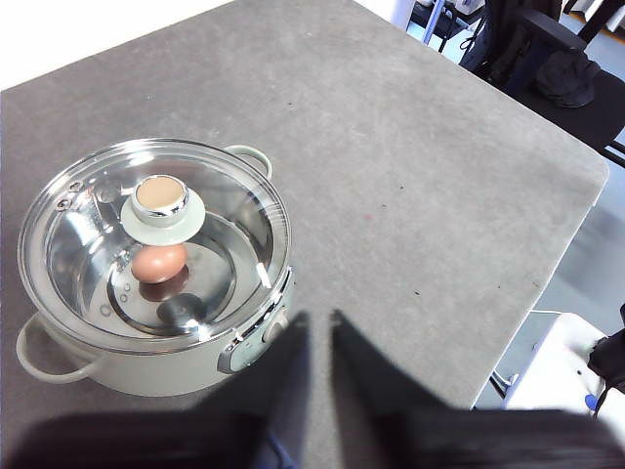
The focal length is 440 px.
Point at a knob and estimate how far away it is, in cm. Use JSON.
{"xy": [161, 202], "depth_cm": 37.5}
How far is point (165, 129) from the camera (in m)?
0.683
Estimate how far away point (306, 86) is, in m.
0.804
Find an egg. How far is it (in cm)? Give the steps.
Position in the image: (157, 262)
Edge pixels: (132, 265), (185, 263)
Span in pixels = sqrt((185 - 132)^2 + (265 - 263)^2) = 53 px
Real span ≈ 5.1 cm
Distance from the camera = focal length * real span / span in pixels = 440 * 5.1 / 53 = 42.3 cm
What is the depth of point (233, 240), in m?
0.539
